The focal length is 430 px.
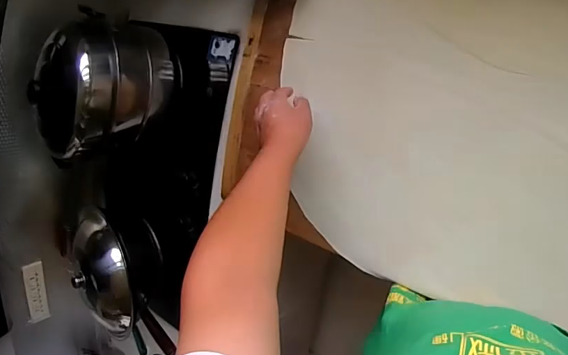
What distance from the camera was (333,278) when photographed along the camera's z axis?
1730 millimetres

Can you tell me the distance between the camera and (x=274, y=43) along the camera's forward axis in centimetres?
74.7

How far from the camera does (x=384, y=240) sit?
2.169ft

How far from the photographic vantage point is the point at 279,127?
0.596m

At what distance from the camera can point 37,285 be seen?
44.60 inches

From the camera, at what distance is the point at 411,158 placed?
0.599 meters
